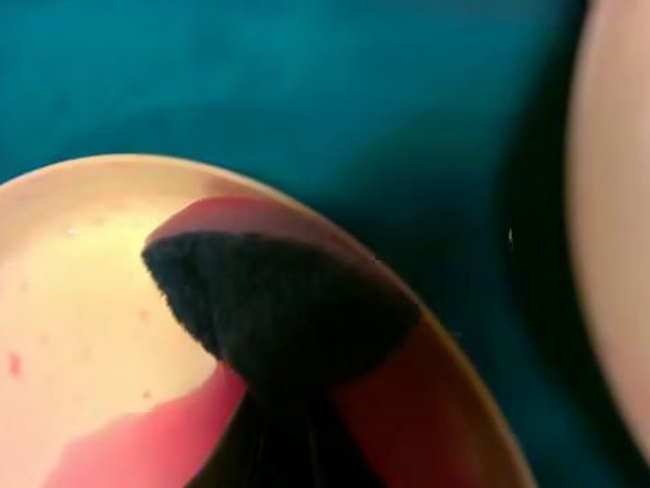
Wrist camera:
the depth at pixel (x=604, y=347)? A rough figure will do.
About 8 centimetres.
Okay, pixel (x=466, y=300) versus pixel (x=26, y=349): which one's closer to the camera?
Going with pixel (x=466, y=300).
How far does pixel (x=125, y=282) sit from pixel (x=604, y=347)? A rough figure will do.
approx 11 centimetres
Find the distance between pixel (x=466, y=300) and pixel (x=12, y=430). A rough figure will do.
Estimated: 13 centimetres.
